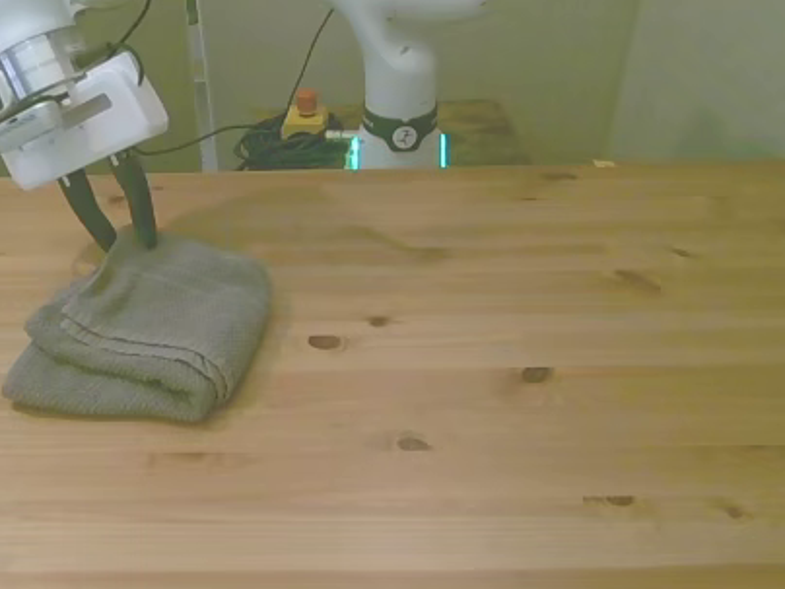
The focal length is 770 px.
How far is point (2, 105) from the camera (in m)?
0.747
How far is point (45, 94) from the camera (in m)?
0.724
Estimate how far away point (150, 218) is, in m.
0.763
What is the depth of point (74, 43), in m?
0.725
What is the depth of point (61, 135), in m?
0.749
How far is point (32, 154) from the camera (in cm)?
77.7
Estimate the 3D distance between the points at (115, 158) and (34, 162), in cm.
10.1
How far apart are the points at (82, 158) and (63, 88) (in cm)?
6.9
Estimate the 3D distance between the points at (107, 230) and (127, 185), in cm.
7.9
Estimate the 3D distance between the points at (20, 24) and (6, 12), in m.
0.015
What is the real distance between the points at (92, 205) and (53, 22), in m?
0.186
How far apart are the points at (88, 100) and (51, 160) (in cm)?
8.6
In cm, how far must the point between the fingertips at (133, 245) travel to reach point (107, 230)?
3.6
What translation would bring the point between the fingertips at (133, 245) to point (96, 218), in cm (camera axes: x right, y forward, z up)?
-3.9, 0.4, 2.8
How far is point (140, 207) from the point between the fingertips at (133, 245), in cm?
5.5
